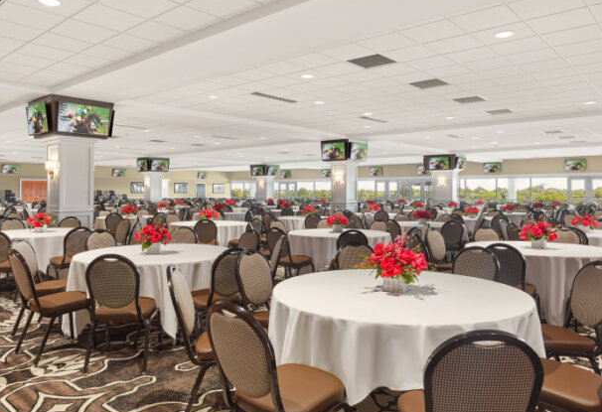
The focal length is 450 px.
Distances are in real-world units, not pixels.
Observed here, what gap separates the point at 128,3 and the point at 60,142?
16.5ft

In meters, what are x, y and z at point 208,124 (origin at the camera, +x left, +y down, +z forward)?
(2.28, -2.00, 11.00)

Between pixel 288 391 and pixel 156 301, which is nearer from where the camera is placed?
pixel 288 391

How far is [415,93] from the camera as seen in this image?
25.0 feet

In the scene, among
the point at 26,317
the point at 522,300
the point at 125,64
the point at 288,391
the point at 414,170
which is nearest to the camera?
the point at 288,391

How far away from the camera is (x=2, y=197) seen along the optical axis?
82.9ft

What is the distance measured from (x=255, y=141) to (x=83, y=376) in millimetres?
11844

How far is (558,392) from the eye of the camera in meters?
2.03

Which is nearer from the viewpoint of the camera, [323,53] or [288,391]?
[288,391]

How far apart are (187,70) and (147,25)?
141 centimetres

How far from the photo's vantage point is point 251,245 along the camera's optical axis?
5514mm

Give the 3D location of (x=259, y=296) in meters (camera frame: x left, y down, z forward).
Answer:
(0.32, 0.69, 3.52)

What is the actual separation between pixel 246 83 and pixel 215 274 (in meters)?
4.20

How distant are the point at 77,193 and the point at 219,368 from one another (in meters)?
7.50

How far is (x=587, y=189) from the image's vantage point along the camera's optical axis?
20375 millimetres

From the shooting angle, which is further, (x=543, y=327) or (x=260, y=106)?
(x=260, y=106)

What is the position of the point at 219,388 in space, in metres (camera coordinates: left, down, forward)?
(0.54, 1.20, 3.02)

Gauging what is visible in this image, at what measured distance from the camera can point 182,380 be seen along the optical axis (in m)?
3.16

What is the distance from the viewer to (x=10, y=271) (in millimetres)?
5283

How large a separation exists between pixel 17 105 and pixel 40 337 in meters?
6.10

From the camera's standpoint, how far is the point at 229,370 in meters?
1.98

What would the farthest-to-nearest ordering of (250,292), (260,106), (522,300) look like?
1. (260,106)
2. (250,292)
3. (522,300)

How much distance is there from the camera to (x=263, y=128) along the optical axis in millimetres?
11496
